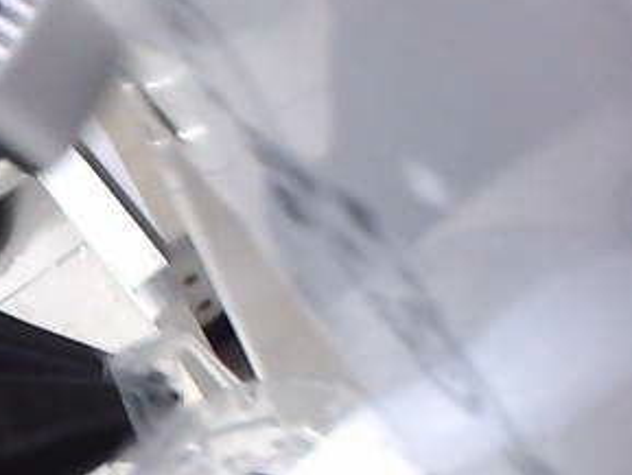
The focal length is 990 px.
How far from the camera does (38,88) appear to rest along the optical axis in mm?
126

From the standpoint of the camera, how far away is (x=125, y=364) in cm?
20.7

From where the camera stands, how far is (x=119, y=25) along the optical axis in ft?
0.44

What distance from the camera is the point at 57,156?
13.3cm

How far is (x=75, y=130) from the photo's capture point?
0.13 metres

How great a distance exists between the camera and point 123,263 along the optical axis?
0.45 metres

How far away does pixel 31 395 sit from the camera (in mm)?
188
